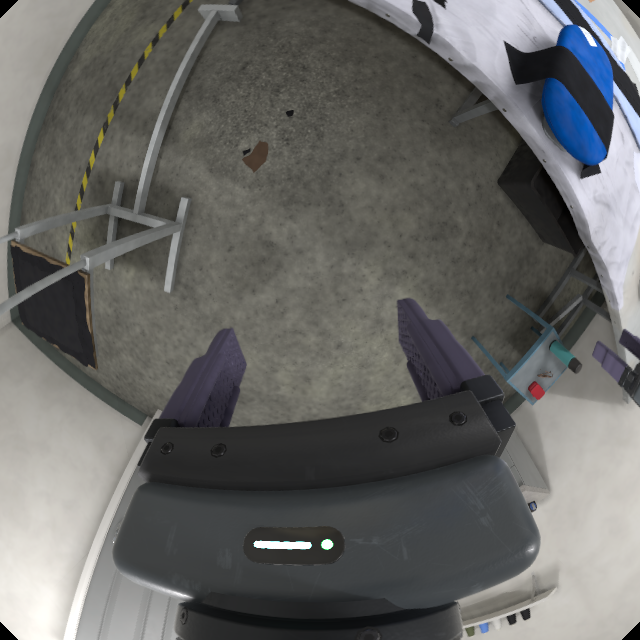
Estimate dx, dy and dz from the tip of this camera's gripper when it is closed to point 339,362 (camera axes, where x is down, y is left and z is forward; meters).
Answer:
(0.232, -0.112, 1.332)

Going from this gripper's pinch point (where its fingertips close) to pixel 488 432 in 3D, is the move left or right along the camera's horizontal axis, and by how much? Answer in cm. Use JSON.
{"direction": "right", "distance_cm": 4.1}

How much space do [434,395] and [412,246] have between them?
3.999ft

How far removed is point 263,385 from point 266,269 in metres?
0.73

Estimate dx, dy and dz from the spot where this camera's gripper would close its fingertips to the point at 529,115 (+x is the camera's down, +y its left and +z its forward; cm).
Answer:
(-38.6, -38.9, 11.9)

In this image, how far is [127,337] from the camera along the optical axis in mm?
1405

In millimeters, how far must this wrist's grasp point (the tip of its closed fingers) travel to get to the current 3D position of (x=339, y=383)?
1457

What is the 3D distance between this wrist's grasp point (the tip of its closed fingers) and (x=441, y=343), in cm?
7.4

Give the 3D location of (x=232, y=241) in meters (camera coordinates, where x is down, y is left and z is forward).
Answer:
(-0.370, 0.412, 1.166)

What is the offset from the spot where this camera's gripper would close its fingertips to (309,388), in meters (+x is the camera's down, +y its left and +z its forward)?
(0.407, 0.062, 1.420)

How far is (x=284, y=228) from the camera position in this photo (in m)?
1.15

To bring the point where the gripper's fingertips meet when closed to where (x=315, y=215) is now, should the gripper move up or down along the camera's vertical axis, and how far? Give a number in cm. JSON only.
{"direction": "up", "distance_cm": 47.5}

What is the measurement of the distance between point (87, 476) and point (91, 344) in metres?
1.31

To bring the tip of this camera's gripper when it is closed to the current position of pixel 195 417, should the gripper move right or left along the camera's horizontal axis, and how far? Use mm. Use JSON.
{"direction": "left", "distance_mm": 46}

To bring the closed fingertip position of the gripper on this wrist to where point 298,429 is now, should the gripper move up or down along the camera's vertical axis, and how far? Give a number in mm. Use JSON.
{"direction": "down", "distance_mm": 19}

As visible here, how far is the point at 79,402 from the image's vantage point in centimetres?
137.3

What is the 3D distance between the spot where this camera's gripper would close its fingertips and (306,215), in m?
1.08

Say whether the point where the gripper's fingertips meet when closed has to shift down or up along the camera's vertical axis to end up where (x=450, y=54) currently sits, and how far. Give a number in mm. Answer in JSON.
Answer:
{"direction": "up", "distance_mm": 469}

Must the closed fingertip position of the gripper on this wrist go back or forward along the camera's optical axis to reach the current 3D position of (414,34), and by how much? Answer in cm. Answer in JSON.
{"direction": "forward", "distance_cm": 9.8}

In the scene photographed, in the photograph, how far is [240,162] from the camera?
3.274 ft
